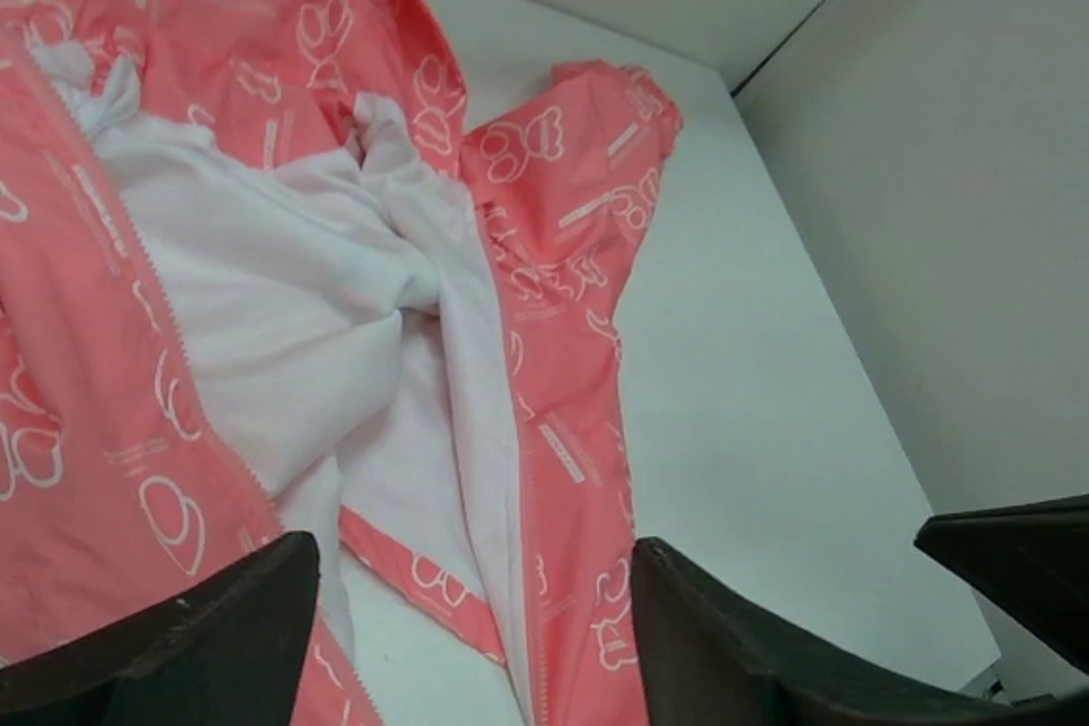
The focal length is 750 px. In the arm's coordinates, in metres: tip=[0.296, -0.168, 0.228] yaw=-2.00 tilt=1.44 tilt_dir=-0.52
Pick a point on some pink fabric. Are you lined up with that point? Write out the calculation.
Pink fabric: at (94, 499)
Where the gripper would land if lowered straight down: (198, 722)
Error right in the image ≈ -0.062 m
Error up in the image ≈ 0.054 m
Image right, in the arm's axes = (cos(yaw), sin(yaw)) = (cos(-2.00), sin(-2.00)) = (-0.416, -0.909)
Image up, in the arm's axes = (-sin(yaw), cos(yaw)) = (0.909, -0.416)
Move = error right × image right + error up × image up = -0.062 × (-0.416, -0.909) + 0.054 × (0.909, -0.416) = (0.075, 0.034) m
Target = tip + move = (0.296, -0.168) + (0.075, 0.034) = (0.371, -0.134) m
Distance to move = √(0.075² + 0.034²) = 0.082 m
Lined up (within 0.02 m)? 0.082 ≥ 0.02, so no
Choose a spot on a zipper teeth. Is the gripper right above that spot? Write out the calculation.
Zipper teeth: at (31, 73)
Where the gripper would land if lowered straight down: (198, 722)
Error right in the image ≈ -0.128 m
Error up in the image ≈ 0.214 m
Image right, in the arm's axes = (cos(yaw), sin(yaw)) = (cos(-2.00), sin(-2.00)) = (-0.416, -0.909)
Image up, in the arm's axes = (-sin(yaw), cos(yaw)) = (0.909, -0.416)
Move = error right × image right + error up × image up = -0.128 × (-0.416, -0.909) + 0.214 × (0.909, -0.416) = (0.248, 0.027) m
Target = tip + move = (0.296, -0.168) + (0.248, 0.027) = (0.544, -0.141) m
Distance to move = √(0.248² + 0.027²) = 0.249 m
Lined up (within 0.02 m)? 0.249 ≥ 0.02, so no
